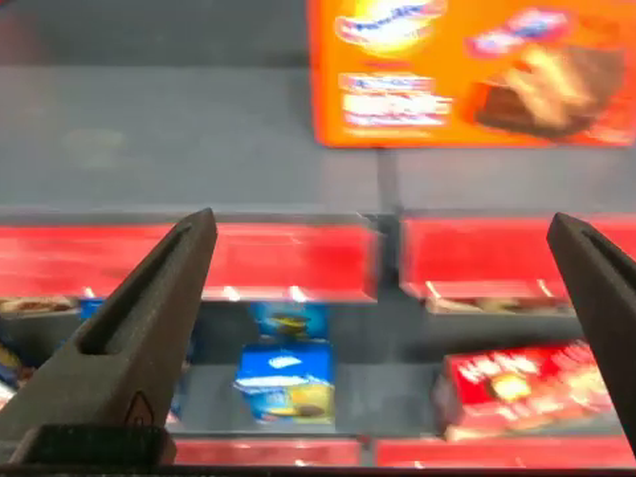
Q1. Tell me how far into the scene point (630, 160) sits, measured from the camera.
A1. About 249 mm.

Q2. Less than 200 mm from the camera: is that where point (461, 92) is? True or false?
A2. false

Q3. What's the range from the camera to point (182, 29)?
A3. It's roughly 365 mm from the lens.

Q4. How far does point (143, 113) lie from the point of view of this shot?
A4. That's 293 mm.

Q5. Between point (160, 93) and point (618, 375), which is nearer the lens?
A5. Point (618, 375).

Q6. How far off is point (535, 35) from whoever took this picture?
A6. About 216 mm from the camera.

